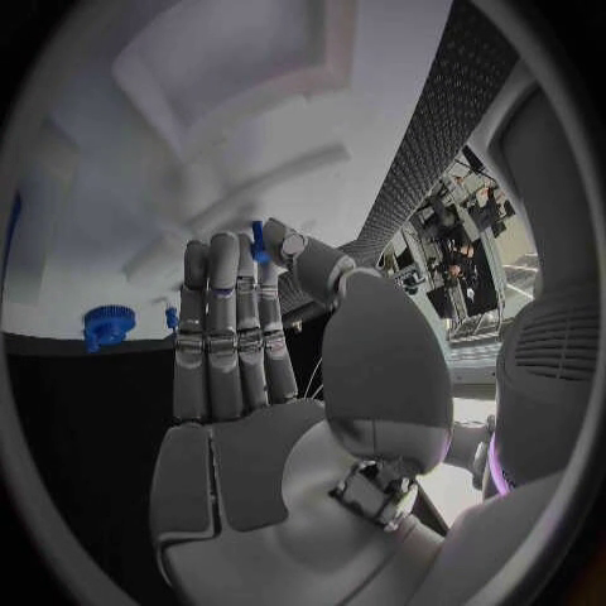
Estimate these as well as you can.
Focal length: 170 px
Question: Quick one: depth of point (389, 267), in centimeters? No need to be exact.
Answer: 138 centimeters

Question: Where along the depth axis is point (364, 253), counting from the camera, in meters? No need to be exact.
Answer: 0.35 meters

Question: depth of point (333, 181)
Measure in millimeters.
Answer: 110 millimeters

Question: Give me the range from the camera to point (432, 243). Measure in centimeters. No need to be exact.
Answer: 206 centimeters

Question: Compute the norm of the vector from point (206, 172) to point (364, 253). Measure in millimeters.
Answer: 337 millimeters

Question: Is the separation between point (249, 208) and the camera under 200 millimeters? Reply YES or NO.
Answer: YES

